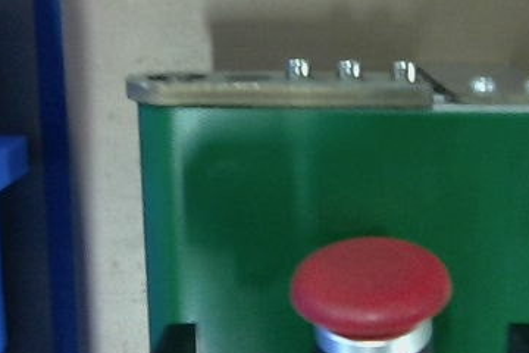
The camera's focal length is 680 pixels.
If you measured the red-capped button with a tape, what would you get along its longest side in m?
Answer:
approx. 0.041 metres
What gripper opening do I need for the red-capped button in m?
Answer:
approx. 0.028 metres
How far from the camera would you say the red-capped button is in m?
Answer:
approx. 0.173 metres
